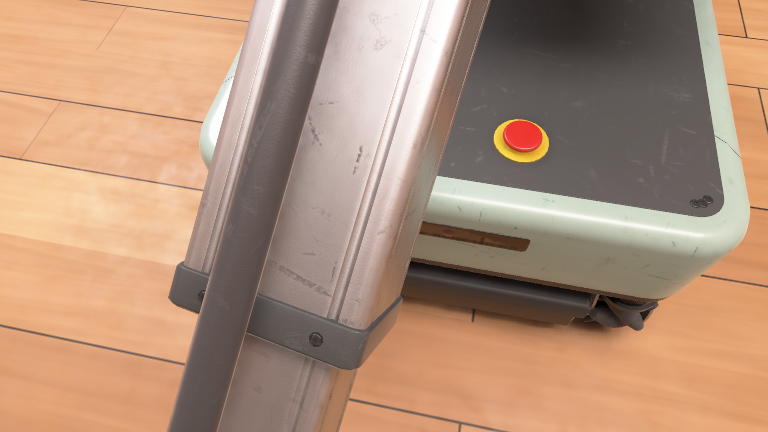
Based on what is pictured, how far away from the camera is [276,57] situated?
0.147 metres

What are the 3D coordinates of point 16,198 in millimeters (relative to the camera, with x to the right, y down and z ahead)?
(-527, -25, 739)

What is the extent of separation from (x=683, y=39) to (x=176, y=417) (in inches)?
22.13

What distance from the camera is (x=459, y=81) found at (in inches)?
8.67

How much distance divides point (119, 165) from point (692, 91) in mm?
740

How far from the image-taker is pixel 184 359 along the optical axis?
61.8cm

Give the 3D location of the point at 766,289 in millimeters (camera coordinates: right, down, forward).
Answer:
(486, 93, 654)

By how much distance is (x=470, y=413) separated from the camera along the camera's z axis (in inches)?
22.93

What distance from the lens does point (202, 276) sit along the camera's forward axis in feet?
0.629

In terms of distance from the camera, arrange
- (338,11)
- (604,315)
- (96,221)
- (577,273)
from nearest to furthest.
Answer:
(338,11) → (577,273) → (604,315) → (96,221)

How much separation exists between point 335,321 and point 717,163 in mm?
401

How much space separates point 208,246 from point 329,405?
0.260ft

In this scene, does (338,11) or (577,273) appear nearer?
(338,11)

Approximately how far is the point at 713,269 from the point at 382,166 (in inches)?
25.86

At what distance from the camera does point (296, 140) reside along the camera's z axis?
0.499ft

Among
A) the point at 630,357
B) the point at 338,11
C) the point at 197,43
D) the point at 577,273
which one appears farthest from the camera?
the point at 197,43

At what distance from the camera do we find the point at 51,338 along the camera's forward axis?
2.076 feet

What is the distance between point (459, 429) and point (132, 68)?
30.09 inches

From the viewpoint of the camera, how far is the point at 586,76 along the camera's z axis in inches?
19.30

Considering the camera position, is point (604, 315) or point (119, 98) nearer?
point (604, 315)

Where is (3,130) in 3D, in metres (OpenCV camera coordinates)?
(-0.594, -0.133, 0.804)

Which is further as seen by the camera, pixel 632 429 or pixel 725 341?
pixel 725 341

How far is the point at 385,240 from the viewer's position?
0.180 m
